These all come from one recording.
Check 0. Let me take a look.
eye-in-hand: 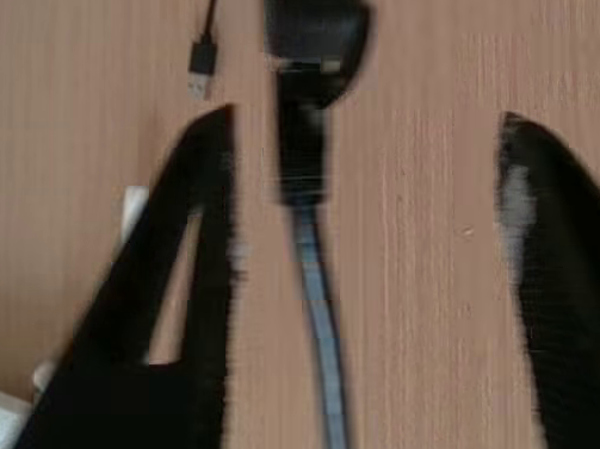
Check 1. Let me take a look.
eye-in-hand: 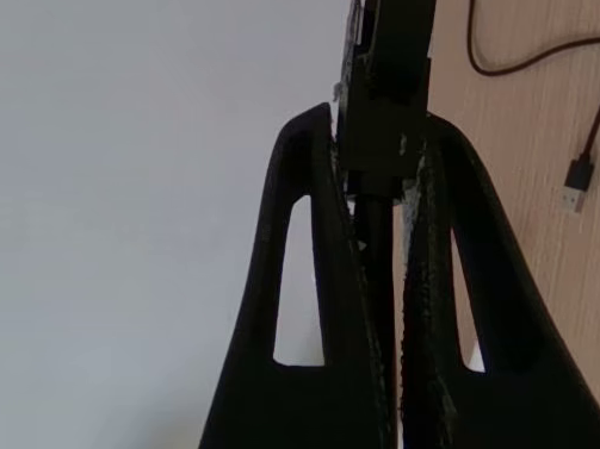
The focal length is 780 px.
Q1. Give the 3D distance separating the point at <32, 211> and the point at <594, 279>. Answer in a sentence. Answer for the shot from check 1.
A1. The Euclidean distance from the point at <32, 211> to the point at <594, 279> measures 12.9 in.

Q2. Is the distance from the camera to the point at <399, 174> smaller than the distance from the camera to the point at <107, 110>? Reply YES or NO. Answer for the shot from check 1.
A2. YES

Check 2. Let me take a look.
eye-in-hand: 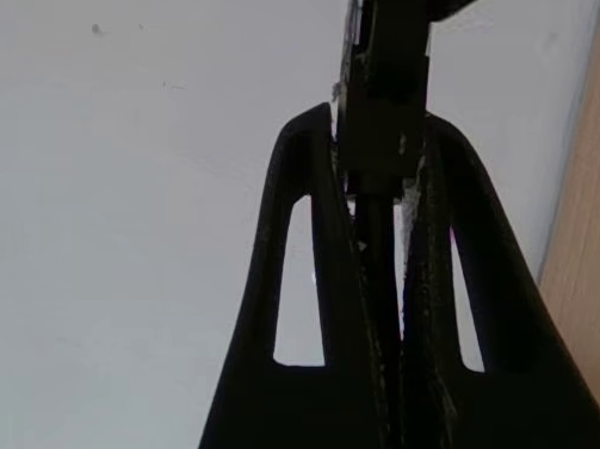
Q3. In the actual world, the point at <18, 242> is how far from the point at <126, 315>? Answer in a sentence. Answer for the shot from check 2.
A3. A straight line from the point at <18, 242> to the point at <126, 315> would be 3.0 in long.

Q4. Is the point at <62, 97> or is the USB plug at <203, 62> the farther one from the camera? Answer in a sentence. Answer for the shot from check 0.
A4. Out of the point at <62, 97> and the USB plug at <203, 62>, the one further from the camera is the point at <62, 97>.

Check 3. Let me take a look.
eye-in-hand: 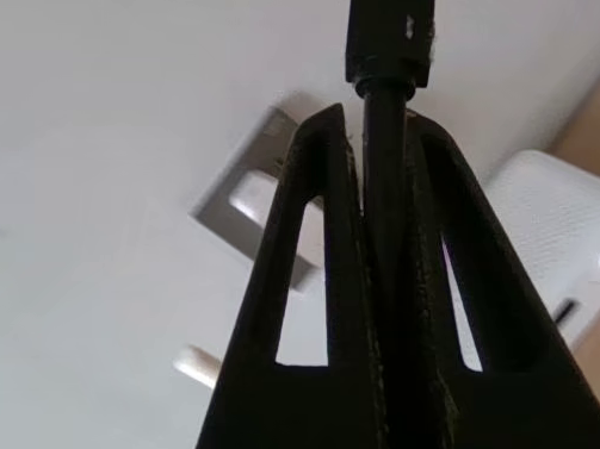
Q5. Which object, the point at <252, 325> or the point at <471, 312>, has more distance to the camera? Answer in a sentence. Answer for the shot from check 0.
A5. Of the point at <252, 325> and the point at <471, 312>, the one farther from the camera is the point at <252, 325>.

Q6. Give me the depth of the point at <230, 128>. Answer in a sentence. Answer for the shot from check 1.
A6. The distance between the lens and the point at <230, 128> is 21.3 in.

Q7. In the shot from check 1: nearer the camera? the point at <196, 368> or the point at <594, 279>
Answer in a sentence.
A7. Of the point at <594, 279> and the point at <196, 368>, the one nearer the lens is the point at <594, 279>.

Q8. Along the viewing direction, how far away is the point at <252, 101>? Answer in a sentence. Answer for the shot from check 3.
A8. The point at <252, 101> sits 19.3 in from the camera.

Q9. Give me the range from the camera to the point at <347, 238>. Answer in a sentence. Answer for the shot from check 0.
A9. Looking through the camera, the point at <347, 238> is about 13.6 in away.

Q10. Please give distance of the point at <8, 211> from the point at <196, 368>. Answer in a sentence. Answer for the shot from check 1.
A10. The straight-line distance between the point at <8, 211> and the point at <196, 368> is 6.4 in.

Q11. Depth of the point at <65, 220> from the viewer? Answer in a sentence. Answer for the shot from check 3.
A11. From where the picture was taken, the point at <65, 220> is about 18.4 in away.

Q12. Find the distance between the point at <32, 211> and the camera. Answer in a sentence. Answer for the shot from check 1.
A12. The camera's distance to the point at <32, 211> comes out to 18.6 in.

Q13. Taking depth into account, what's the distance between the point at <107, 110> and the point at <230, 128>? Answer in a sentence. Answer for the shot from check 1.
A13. The distance from the point at <107, 110> to the point at <230, 128> is 3.5 in.

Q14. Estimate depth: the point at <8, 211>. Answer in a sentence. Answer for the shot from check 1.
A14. The point at <8, 211> sits 18.3 in from the camera.

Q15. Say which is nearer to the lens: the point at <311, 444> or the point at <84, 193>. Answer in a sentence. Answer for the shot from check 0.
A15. Of the point at <311, 444> and the point at <84, 193>, the shallower in depth is the point at <311, 444>.

